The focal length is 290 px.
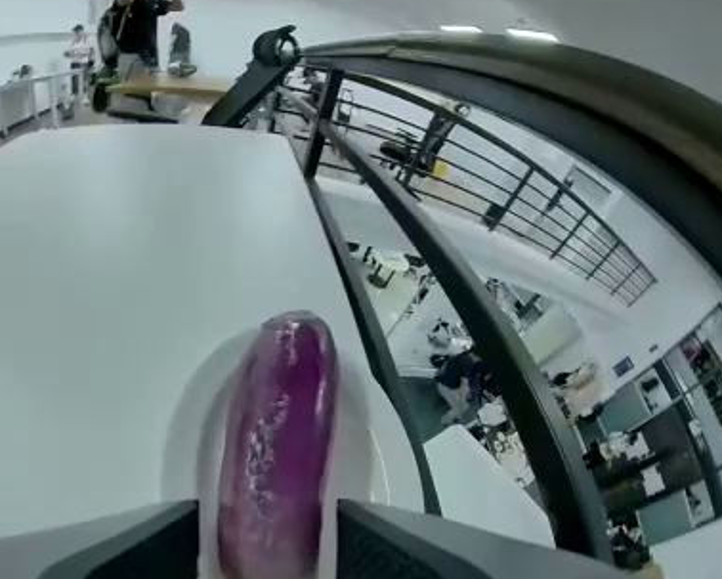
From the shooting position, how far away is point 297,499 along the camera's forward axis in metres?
0.08

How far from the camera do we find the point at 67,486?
67 mm

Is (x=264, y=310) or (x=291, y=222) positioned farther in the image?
(x=291, y=222)

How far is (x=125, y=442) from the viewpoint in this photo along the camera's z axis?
97mm

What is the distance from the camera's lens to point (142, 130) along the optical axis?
43.2cm

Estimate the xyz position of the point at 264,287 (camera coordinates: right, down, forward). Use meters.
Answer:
(-0.076, -0.003, 0.226)

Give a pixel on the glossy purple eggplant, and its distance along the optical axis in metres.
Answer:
(276, 472), 0.081 metres

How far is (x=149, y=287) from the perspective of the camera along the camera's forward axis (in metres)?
0.18

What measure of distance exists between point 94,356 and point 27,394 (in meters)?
0.05

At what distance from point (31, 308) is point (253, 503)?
0.714 feet

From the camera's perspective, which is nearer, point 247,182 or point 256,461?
point 256,461

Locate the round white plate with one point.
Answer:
[358, 428]

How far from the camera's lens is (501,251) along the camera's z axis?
348.0cm

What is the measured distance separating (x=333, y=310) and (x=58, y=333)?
208mm

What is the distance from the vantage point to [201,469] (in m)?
0.11

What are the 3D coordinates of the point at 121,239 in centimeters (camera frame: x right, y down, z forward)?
(-21.2, -5.9, 21.2)

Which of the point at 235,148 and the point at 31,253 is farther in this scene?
the point at 235,148

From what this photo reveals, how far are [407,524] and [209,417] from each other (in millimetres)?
110

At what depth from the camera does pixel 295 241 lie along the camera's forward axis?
0.983 ft
